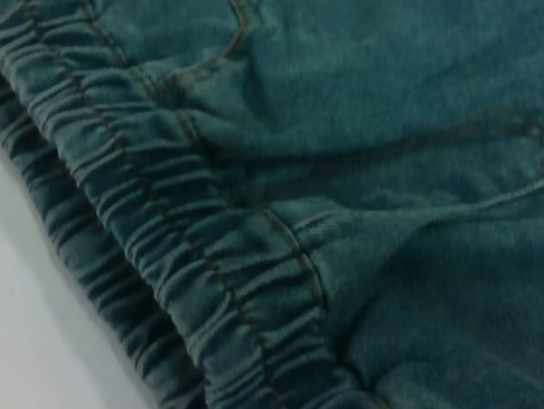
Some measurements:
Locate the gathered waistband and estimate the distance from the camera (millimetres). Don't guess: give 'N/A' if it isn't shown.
156,207, 233 mm
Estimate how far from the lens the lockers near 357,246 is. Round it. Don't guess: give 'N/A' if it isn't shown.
N/A
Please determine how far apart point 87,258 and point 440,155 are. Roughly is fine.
127 mm
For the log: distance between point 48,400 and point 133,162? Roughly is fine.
73 mm
